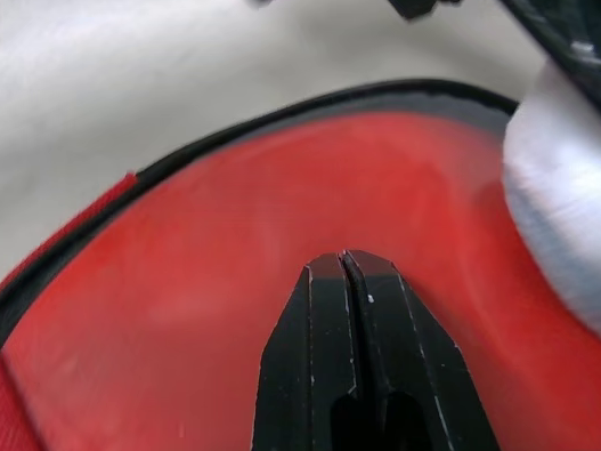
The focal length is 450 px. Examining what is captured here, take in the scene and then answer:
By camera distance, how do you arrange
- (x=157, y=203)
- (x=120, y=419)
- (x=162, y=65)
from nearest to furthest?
(x=120, y=419), (x=157, y=203), (x=162, y=65)

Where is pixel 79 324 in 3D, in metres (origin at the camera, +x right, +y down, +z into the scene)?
(-0.050, 0.022, 0.100)

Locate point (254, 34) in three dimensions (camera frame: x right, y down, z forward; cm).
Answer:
(-1.8, -7.6, 17.7)

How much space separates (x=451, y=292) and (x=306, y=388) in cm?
5.0

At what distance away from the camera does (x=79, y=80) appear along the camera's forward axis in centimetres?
16.5

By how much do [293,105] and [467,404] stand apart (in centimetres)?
11.3

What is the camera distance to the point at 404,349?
0.069m

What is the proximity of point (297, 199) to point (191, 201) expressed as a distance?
28 mm

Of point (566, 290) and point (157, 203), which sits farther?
point (157, 203)

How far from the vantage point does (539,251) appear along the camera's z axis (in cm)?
9.4

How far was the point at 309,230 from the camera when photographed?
112 mm

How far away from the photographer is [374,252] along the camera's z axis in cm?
10.7

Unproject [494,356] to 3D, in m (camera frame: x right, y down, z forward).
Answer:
(0.039, 0.027, 0.092)

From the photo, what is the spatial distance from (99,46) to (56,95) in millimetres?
30

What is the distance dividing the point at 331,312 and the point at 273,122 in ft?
0.276

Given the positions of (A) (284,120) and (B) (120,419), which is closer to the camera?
(B) (120,419)

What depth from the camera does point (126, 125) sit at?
0.496 feet

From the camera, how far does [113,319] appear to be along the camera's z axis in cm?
10.2

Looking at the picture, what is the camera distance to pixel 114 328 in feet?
0.329

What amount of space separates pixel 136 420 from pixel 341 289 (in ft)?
0.164

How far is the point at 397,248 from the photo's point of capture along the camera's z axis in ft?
0.351

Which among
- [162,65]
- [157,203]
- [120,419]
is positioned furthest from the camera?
[162,65]

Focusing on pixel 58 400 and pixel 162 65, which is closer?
pixel 58 400
